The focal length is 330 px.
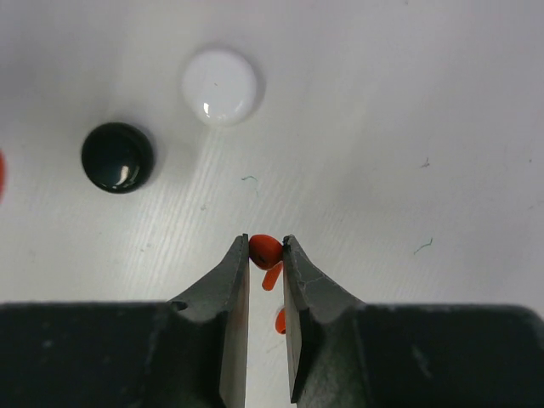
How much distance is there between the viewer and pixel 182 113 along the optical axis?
23.2 centimetres

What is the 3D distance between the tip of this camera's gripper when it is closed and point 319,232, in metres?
0.098

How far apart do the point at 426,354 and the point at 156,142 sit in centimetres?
23.4

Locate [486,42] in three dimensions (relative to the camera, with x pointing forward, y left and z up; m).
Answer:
(0.218, -0.143, 0.108)

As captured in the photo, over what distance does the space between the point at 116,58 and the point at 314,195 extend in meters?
0.169

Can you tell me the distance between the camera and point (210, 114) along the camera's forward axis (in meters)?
0.220

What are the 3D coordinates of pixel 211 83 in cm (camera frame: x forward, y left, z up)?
(21.7, 4.0, 8.0)

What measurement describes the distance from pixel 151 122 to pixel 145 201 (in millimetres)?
57

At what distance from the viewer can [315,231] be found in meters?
0.241

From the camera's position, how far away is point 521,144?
0.744 ft

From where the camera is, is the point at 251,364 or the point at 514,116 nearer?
the point at 514,116

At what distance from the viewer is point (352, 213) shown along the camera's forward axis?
238mm

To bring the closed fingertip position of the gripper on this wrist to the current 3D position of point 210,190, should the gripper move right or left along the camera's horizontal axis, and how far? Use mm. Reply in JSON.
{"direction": "left", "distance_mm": 43}

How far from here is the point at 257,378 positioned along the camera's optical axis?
0.259m

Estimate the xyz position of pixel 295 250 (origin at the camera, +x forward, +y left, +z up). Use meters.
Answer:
(0.121, -0.009, -0.017)

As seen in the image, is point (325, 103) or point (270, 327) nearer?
point (325, 103)

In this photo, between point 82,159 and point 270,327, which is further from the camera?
point 270,327

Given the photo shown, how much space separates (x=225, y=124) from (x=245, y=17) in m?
0.073

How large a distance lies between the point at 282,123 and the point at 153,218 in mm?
116

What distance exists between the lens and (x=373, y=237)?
0.787 ft

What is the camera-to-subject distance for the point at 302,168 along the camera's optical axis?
0.235m

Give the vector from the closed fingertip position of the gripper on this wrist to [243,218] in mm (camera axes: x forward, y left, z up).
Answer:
(92, 19, 7)

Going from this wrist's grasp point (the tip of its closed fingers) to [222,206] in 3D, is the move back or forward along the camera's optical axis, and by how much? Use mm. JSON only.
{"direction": "forward", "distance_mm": 91}

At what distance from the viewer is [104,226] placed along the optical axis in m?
0.246

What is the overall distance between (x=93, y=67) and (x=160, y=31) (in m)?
0.054
